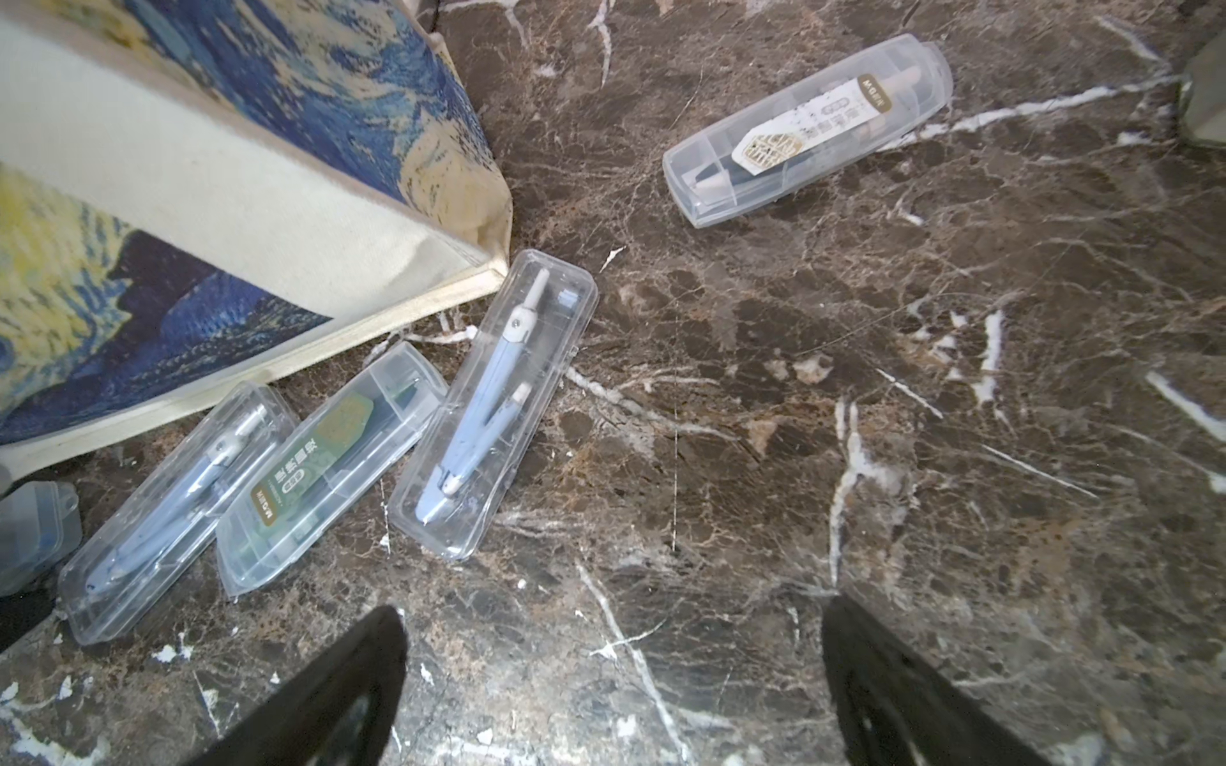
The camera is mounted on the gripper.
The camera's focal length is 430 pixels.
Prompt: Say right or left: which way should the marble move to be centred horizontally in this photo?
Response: Left

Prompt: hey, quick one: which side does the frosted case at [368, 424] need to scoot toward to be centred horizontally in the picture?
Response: Right

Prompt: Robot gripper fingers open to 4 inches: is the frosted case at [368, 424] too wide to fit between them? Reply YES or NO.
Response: NO

